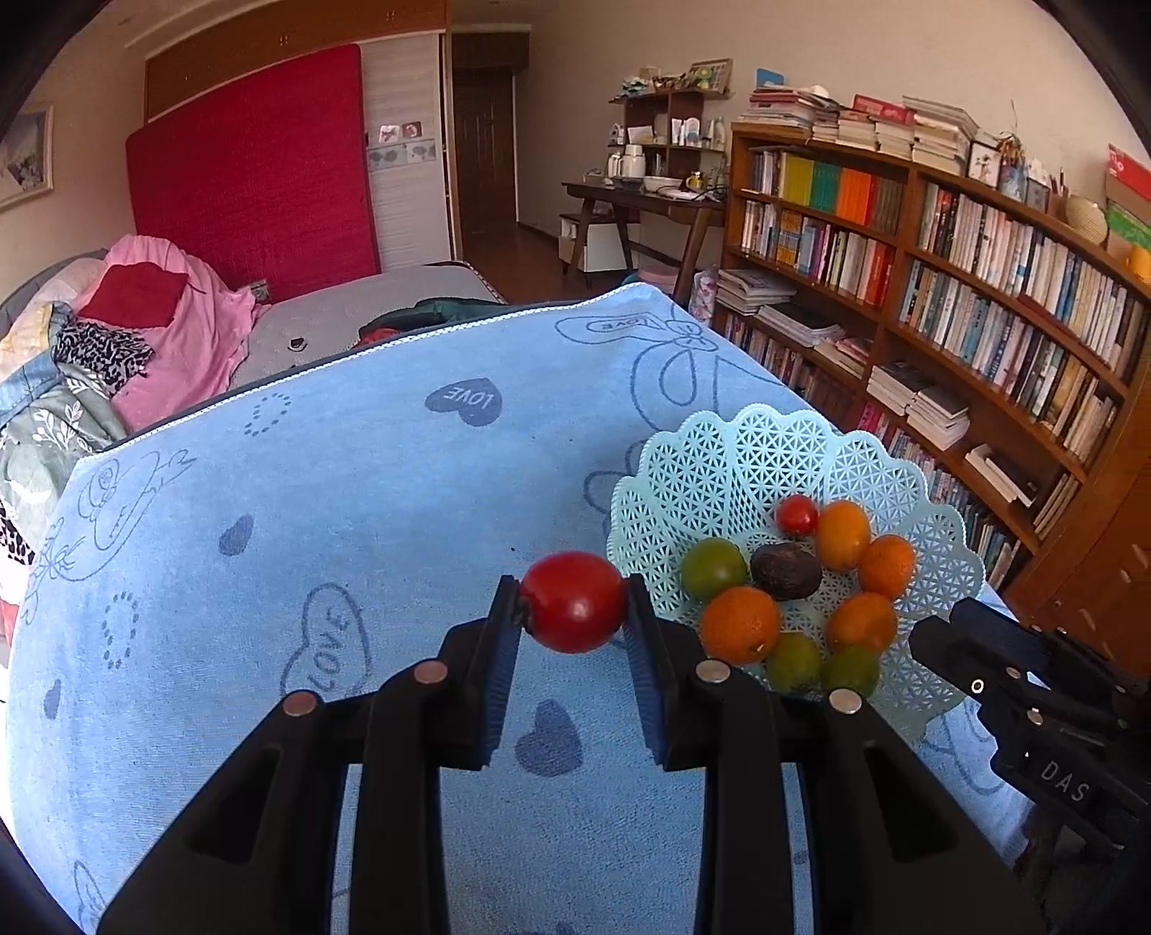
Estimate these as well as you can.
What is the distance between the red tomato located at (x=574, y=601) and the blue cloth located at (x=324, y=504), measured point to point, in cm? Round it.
about 24 cm
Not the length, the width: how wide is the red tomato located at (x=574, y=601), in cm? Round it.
about 3 cm
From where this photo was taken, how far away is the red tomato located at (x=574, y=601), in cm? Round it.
about 11 cm
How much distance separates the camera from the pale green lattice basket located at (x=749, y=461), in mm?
about 270 mm
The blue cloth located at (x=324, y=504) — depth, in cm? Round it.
about 28 cm
